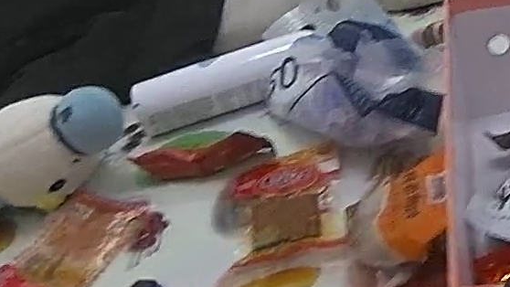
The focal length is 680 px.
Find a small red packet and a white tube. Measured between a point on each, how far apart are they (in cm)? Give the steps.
Small red packet: at (202, 151), depth ~ 61.2 cm
White tube: at (211, 95), depth ~ 69.3 cm
Difference across the image ~ 5.5 cm
Depth difference = 69.3 - 61.2 = 8.1 cm
Total distance = sqrt(difference across the image**2 + depth difference**2) = sqrt(5.5**2 + 8.1**2) = 9.8 cm
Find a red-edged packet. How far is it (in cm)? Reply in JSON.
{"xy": [75, 246], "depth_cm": 56.9}
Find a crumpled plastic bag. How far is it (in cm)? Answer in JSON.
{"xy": [359, 95], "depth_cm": 54.3}
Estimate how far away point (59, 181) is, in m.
0.619
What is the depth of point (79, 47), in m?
0.795
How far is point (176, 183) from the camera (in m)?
0.626
